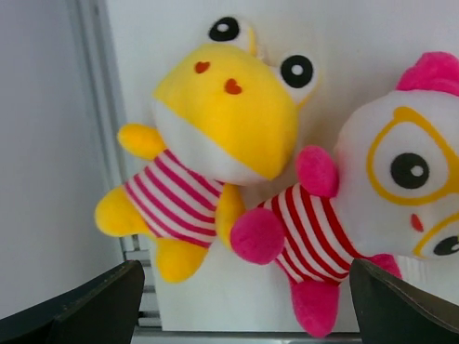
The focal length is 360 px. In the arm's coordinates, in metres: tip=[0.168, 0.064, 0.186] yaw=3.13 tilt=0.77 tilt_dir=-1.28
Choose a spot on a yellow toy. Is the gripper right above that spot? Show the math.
Yellow toy: at (224, 134)
Going straight down, the gripper lands at: (291, 228)
Gap right in the image ≈ -0.043 m
Gap up in the image ≈ 0.065 m
Image right, in the arm's axes = (cos(yaw), sin(yaw)) = (cos(3.13), sin(3.13)) = (-1.000, 0.012)
Image up, in the arm's axes = (-sin(yaw), cos(yaw)) = (-0.012, -1.000)
Move = gap right × image right + gap up × image up = -0.043 × (-1.000, 0.012) + 0.065 × (-0.012, -1.000) = (0.042, -0.066) m
Target = tip + move = (0.168, 0.064) + (0.042, -0.066) = (0.210, -0.002) m
Length of the move = √(0.042² + (-0.066)²) = 0.078 m
Lined up (within 0.02 m)? 0.078 ≥ 0.02, so no
